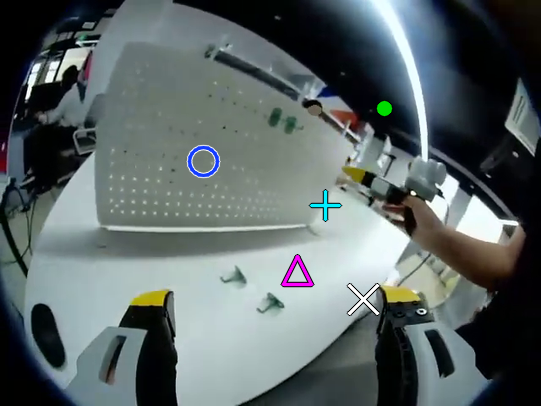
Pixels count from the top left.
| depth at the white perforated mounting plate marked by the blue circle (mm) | 331 |
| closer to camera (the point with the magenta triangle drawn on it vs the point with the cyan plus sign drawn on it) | point with the magenta triangle drawn on it |
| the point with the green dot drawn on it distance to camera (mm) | 3048 |
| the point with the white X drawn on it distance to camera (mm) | 424 |
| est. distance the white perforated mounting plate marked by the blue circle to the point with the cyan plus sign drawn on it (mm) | 926 |
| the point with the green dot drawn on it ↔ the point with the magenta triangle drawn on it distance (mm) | 4289 |
